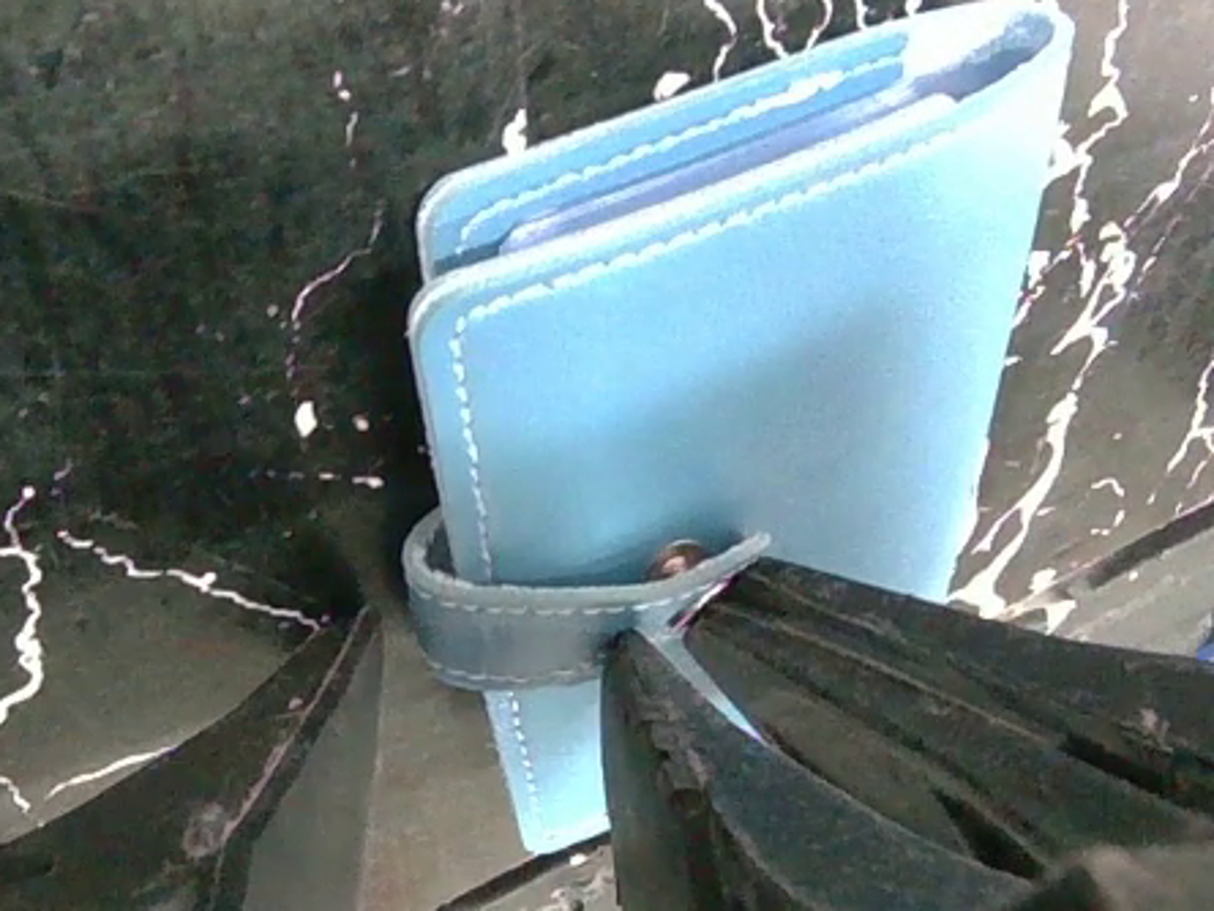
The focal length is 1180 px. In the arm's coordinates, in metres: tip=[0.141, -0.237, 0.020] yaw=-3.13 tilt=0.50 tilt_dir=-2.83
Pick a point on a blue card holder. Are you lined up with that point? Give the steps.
Blue card holder: at (710, 315)
Where the gripper would land: (481, 637)
Error right in the picture ≈ 0.020 m
Error up in the picture ≈ 0.048 m
Picture right, in the arm's axes = (cos(yaw), sin(yaw)) = (cos(-3.13), sin(-3.13)) = (-1.000, -0.012)
Picture up, in the arm's axes = (-sin(yaw), cos(yaw)) = (0.012, -1.000)
Move = error right × picture right + error up × picture up = 0.020 × (-1.000, -0.012) + 0.048 × (0.012, -1.000) = (-0.019, -0.048) m
Goal = tip + move = (0.141, -0.237) + (-0.019, -0.048) = (0.122, -0.285) m
Distance to move = √((-0.019)² + (-0.048)²) = 0.052 m
Lined up (within 0.02 m)? 0.052 ≥ 0.02, so no
